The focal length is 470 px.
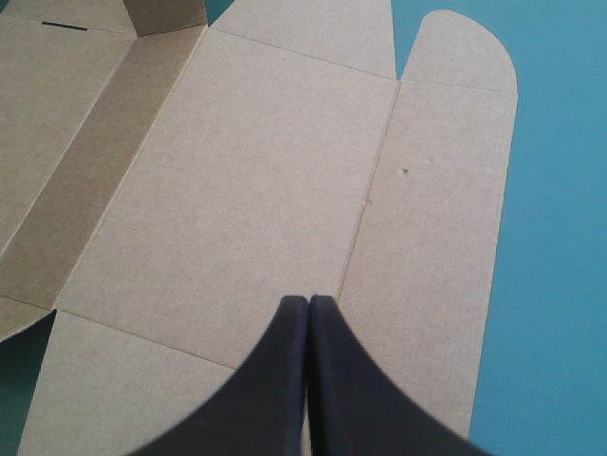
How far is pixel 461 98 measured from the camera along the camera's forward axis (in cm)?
36.5

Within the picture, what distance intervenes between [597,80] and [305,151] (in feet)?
0.77

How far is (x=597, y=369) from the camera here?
27.8 cm

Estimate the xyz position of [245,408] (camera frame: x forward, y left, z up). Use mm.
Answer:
(71, 9, -30)

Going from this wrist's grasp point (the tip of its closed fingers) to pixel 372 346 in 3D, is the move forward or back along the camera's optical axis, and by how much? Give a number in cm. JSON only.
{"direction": "forward", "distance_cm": 16.2}

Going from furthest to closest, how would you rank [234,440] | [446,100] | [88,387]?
1. [446,100]
2. [88,387]
3. [234,440]

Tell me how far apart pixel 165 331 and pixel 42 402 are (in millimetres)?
79

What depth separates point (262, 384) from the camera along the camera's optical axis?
79 millimetres

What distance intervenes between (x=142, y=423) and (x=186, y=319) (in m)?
0.06

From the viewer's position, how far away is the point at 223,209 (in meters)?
0.33

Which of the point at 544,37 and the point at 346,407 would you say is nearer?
the point at 346,407

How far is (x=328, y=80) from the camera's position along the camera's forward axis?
372mm

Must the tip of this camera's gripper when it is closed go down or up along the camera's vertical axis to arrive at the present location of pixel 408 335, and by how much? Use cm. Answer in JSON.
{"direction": "down", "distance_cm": 4.7}

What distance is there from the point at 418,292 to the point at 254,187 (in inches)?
5.17

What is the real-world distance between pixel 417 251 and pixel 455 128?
0.347 feet

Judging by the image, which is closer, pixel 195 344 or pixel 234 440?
pixel 234 440

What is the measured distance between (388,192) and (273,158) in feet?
0.28

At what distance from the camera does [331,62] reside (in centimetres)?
38.1

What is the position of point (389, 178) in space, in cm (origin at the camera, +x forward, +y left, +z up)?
(32.8, -6.1, 1.9)

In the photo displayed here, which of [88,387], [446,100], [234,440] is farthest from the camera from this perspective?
[446,100]

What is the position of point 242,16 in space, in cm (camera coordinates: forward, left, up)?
(40.6, 5.2, 16.3)

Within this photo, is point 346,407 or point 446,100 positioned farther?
point 446,100

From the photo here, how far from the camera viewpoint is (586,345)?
0.933 feet

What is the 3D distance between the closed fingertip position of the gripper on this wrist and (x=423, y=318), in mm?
186

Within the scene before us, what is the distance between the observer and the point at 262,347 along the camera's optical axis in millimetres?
92

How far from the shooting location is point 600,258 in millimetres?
307

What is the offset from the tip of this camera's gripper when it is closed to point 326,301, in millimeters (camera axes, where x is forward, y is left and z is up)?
(-6, -5, 8)
